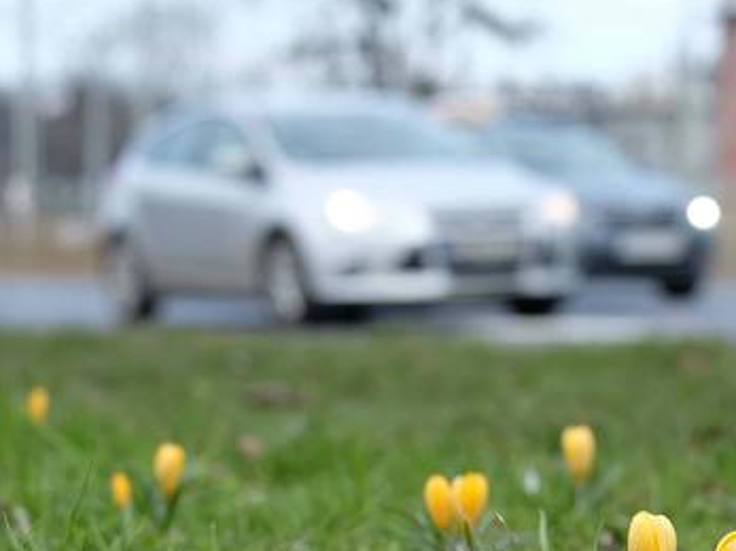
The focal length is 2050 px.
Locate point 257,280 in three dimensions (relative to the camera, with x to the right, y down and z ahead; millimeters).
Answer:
(-678, 33, 12696)

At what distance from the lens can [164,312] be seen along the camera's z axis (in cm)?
1506

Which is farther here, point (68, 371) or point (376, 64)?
point (376, 64)

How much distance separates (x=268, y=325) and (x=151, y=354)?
439cm

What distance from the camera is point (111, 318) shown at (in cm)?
1642

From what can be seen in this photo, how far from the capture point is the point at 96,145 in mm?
79188

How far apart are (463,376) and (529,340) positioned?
2.53 meters

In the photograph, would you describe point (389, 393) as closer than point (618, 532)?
No

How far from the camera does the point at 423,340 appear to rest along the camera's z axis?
9624mm

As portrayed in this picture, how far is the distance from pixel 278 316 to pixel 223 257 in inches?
23.9

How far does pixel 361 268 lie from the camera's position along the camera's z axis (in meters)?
11.9

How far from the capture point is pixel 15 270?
36413 millimetres

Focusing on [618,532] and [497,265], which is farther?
[497,265]

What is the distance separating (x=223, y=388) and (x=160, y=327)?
401 cm

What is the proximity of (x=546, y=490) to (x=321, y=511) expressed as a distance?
51 cm

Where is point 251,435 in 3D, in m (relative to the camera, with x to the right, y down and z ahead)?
(-0.32, 0.44, 5.64)

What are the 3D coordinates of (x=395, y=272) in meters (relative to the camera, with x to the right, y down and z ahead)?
(0.16, -0.02, 11.89)

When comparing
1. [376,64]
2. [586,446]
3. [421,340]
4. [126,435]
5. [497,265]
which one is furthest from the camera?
[376,64]

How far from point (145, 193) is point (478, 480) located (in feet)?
35.9

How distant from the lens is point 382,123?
13.1m

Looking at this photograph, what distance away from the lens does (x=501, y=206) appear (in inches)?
475

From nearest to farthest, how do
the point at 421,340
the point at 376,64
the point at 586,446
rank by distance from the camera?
the point at 586,446, the point at 421,340, the point at 376,64

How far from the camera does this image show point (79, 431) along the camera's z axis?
5.19 metres
